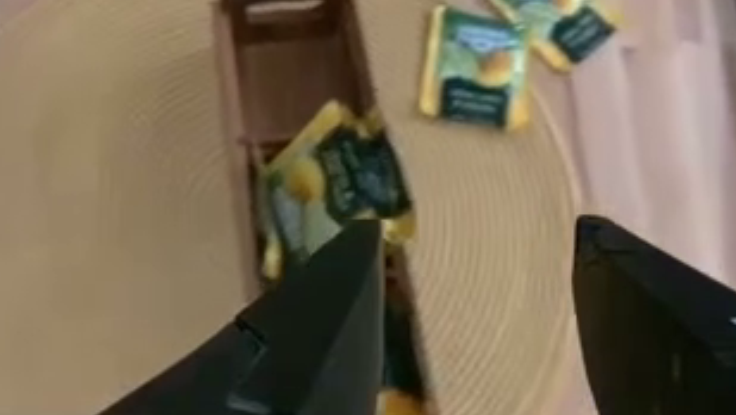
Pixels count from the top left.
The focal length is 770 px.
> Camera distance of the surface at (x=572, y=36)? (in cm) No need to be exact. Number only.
50
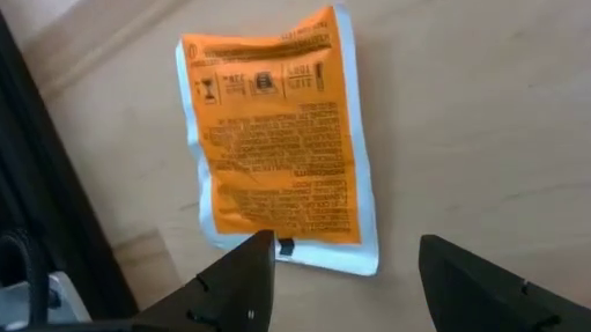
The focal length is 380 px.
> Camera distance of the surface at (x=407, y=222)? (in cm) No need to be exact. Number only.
11
